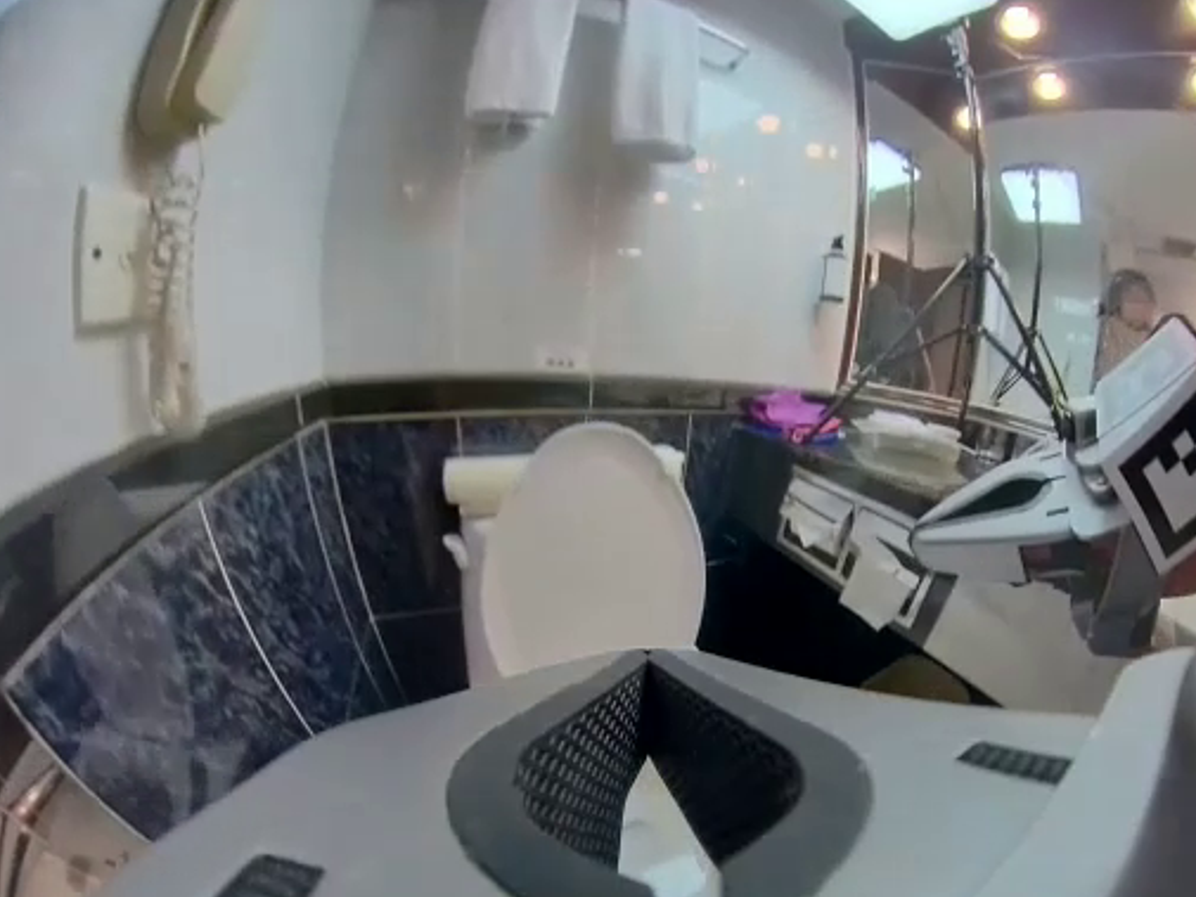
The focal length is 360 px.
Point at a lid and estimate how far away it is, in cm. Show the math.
Location: (593, 552)
Endpoints: (485, 558), (696, 526)
Span in pixels = sqrt((696 - 485)^2 + (558 - 526)^2) = 213 px
Actual span ≈ 31.9 cm
Depth = focal length * actual span / span in pixels = 360 * 31.9 / 213 = 53.9 cm
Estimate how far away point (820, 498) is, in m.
0.617
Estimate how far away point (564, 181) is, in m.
0.509
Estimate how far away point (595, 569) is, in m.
0.517
